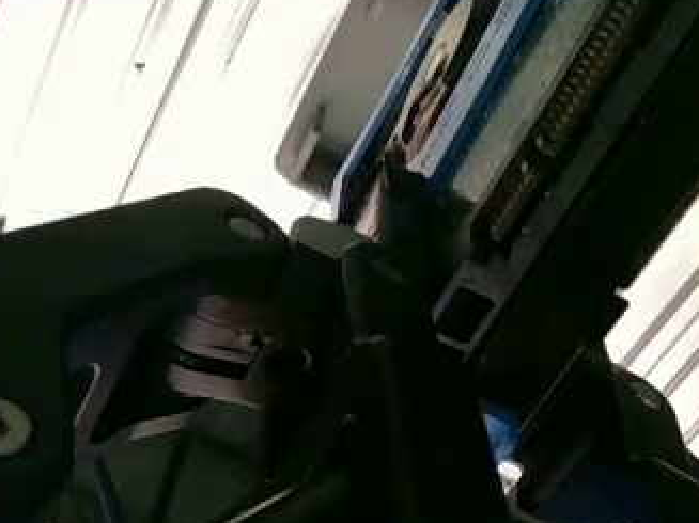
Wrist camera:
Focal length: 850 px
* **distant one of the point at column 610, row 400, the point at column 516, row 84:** the point at column 516, row 84
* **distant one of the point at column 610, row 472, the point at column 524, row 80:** the point at column 524, row 80
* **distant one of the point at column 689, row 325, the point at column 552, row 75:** the point at column 689, row 325
